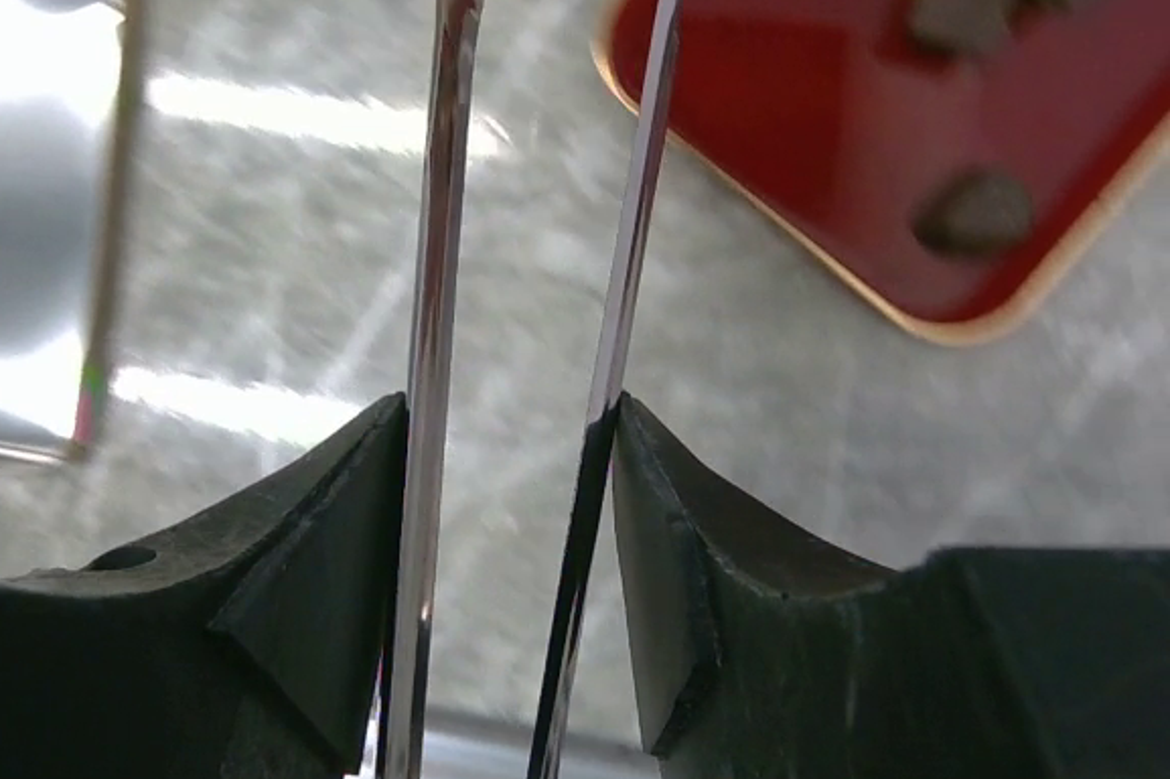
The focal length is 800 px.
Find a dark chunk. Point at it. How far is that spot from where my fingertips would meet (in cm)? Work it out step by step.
Where the fingertips would meet: at (508, 417), depth ≈ 14.9 cm
Dark chunk: at (982, 216), depth ≈ 25.6 cm
Ahead = object depth - fingertip depth = 25.6 - 14.9 = 10.7 cm
Right of the fingertips ≈ 14.9 cm
Down from the fingertips ≈ -5.1 cm
Straight-line distance = √(ahead² + right² + down²) = √(10.7² + 14.9² + (-5.1)²) = 19.0 cm
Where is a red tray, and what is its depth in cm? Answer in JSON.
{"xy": [808, 98], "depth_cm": 27.4}
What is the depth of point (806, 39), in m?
0.273
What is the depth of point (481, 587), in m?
0.294
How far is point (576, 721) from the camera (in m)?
0.294
